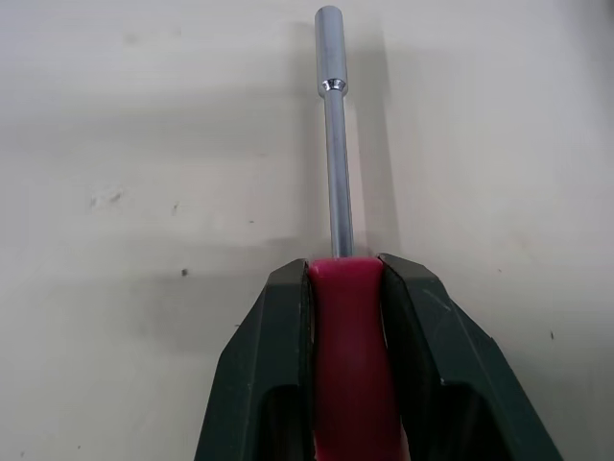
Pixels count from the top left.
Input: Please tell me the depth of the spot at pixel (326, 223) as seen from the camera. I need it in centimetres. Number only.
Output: 10.9
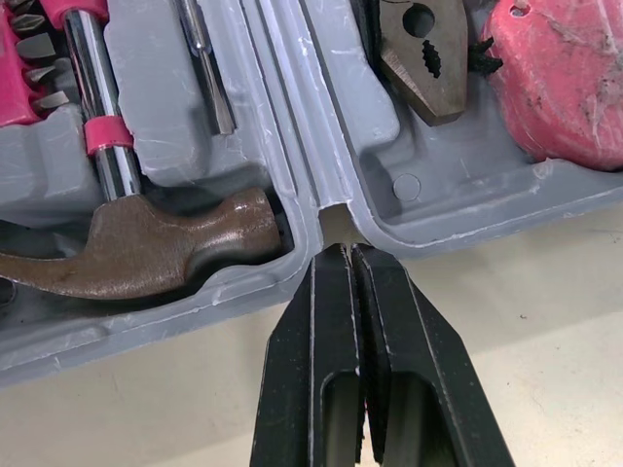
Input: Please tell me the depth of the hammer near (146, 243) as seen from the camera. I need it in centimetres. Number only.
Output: 9.6
